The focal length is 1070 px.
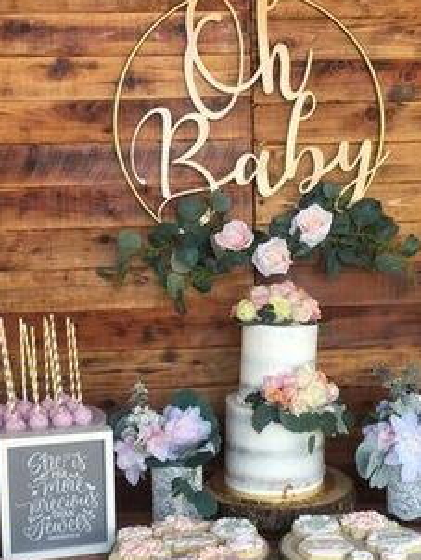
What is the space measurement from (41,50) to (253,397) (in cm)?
106

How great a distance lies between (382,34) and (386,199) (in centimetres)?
44

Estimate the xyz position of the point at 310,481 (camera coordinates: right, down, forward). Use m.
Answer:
(0.23, 0.47, 2.49)

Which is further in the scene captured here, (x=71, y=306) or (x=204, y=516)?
(x=71, y=306)

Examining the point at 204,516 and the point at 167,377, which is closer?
the point at 204,516

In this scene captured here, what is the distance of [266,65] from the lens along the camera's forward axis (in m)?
2.78

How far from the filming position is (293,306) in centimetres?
247

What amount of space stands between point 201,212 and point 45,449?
77 cm

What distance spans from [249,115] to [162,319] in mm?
590

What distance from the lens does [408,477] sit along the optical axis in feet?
7.93

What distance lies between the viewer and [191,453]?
2.45 m

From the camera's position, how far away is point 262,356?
249 cm

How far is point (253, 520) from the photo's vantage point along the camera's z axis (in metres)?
2.43

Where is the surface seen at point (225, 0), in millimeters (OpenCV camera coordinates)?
(39, -724, 2772)

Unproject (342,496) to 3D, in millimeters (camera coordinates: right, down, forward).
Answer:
(306, 502, 2472)

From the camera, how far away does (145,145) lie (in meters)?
2.80

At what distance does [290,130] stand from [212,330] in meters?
0.57

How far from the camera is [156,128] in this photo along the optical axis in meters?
2.81

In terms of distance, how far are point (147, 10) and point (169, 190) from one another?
1.53ft

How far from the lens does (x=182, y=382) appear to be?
9.47 feet
